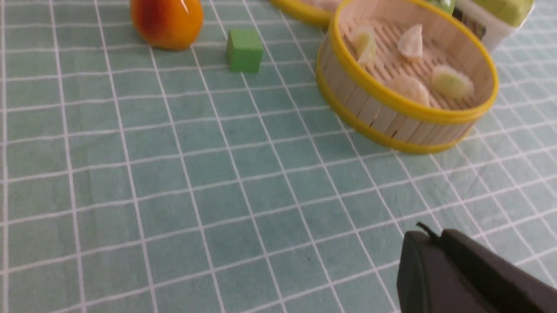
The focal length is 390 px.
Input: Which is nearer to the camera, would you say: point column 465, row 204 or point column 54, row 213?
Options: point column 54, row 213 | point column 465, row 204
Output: point column 54, row 213
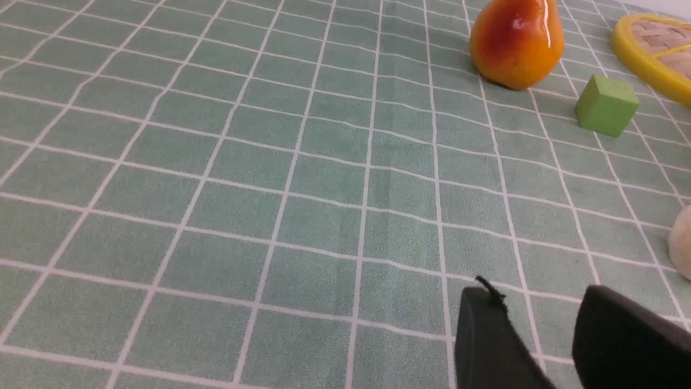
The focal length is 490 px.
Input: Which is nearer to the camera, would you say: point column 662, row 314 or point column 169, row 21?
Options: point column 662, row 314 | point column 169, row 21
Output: point column 662, row 314
